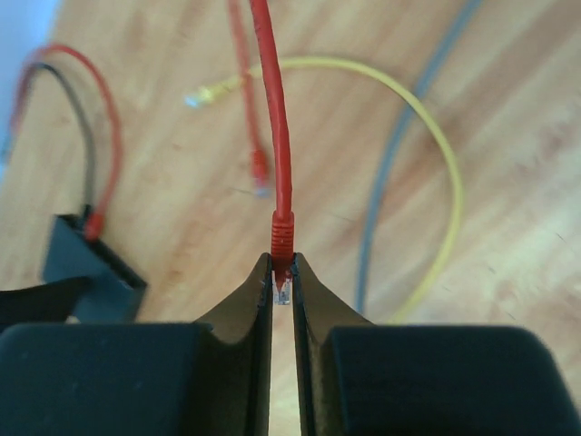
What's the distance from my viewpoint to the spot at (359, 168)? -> 26.6 cm
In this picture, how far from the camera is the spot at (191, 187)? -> 34.7 cm
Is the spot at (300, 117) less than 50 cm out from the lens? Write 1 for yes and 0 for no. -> 1
